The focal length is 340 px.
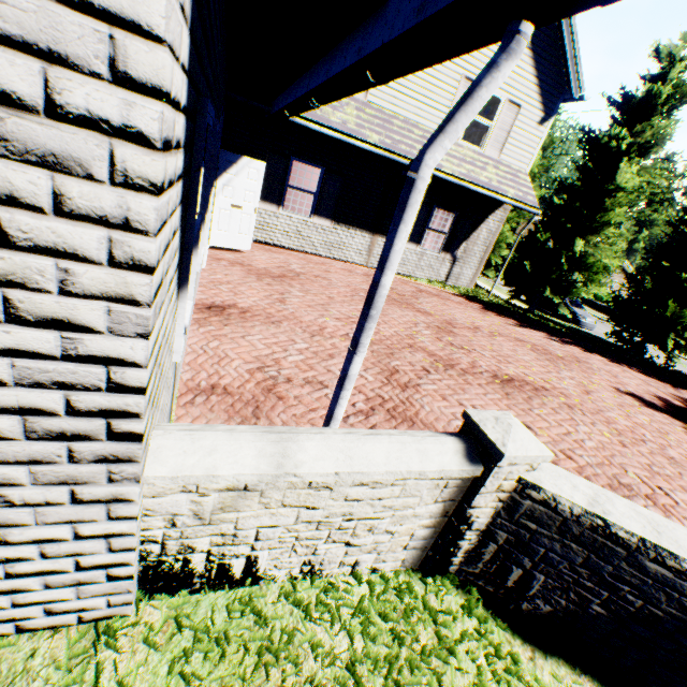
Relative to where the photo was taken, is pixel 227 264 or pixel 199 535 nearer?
pixel 199 535

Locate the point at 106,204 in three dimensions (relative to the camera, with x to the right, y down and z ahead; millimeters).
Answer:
(-659, -387, 957)

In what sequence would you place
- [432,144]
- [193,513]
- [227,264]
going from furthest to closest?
[227,264] > [193,513] > [432,144]

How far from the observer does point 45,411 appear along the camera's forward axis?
1.19 m

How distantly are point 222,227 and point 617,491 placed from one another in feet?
29.6

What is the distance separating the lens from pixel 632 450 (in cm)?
496

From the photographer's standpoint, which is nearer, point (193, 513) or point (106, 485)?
point (106, 485)

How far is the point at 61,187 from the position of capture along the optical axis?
909mm

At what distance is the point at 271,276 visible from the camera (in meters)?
8.16

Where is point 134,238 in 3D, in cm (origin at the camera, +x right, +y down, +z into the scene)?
(-62, -31, 102)

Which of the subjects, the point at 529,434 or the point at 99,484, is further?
the point at 529,434

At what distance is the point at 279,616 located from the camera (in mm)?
2141

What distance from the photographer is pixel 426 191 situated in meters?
11.4

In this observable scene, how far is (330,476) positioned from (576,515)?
176 cm

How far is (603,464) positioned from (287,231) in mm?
9647

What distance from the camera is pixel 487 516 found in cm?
254

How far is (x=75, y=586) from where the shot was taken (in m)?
1.66

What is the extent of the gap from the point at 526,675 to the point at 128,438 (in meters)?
3.19

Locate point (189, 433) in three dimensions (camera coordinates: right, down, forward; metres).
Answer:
(-0.79, 0.46, 1.75)

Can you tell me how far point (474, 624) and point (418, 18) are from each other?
4.06 meters

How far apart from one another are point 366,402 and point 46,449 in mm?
3451

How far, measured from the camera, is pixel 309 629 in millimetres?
2207

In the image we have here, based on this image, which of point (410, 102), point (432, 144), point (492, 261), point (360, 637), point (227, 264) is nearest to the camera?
point (432, 144)
